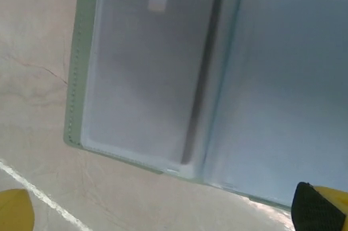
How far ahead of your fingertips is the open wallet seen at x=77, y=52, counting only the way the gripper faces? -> Estimated 0.088 meters.
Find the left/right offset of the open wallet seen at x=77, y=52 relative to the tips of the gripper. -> Roughly 0.045 meters left.
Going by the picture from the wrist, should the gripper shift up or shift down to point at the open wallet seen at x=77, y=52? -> Go up to aim at the open wallet seen at x=77, y=52.
